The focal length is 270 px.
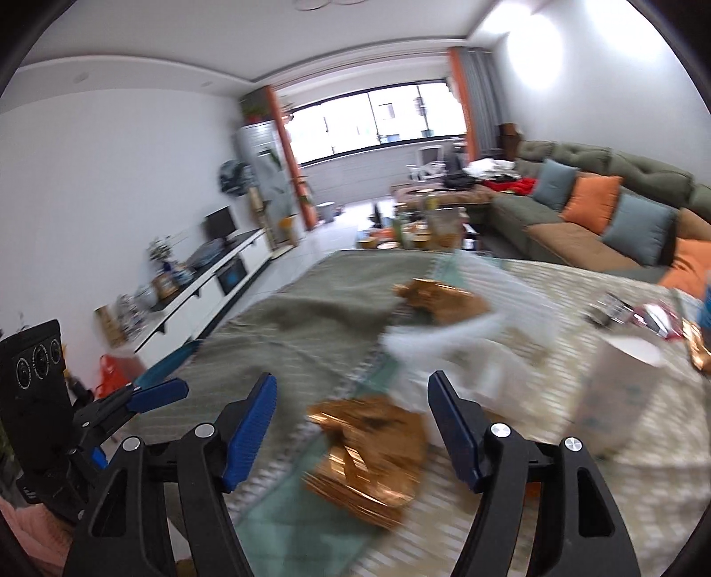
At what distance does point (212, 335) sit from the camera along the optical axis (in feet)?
1.103

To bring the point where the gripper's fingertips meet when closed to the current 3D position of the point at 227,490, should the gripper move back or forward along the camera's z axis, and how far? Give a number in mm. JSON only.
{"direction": "back", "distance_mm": 72}

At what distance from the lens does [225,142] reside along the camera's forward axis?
8.867 feet

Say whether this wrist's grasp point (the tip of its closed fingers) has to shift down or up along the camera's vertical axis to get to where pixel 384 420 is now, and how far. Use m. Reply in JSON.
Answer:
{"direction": "down", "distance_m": 0.044}

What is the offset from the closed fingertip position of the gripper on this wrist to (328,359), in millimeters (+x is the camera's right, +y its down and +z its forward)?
(-23, 17, 140)

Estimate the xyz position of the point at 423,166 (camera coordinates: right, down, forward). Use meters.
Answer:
(1.079, -2.081, 3.585)

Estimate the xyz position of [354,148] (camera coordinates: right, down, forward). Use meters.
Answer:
(0.068, -2.838, 4.322)

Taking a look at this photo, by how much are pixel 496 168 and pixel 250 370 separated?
2.962 m

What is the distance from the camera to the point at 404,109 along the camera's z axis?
381.5cm

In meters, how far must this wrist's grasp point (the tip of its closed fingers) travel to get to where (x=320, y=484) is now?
0.072

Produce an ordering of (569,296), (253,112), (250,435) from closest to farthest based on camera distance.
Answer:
(250,435), (569,296), (253,112)

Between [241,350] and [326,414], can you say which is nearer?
[326,414]

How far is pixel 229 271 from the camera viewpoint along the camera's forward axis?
7.300 feet

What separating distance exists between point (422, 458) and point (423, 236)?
986mm

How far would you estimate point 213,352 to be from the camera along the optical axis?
312 mm

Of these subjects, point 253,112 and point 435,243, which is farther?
point 253,112

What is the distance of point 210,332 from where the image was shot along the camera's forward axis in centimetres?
192.8

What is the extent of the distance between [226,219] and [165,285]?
124.7 centimetres

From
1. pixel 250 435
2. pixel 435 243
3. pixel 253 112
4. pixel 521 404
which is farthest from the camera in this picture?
pixel 253 112

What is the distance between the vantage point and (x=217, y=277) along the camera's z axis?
2.075 meters

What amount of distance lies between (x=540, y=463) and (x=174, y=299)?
2.025 metres

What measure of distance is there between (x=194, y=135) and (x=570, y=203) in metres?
3.475

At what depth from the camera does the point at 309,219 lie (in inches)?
144.78

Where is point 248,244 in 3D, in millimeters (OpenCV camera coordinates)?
(-1036, -619, 2574)

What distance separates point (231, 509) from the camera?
0.478 ft

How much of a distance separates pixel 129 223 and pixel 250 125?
208.9 cm

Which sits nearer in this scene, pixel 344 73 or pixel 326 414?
pixel 326 414
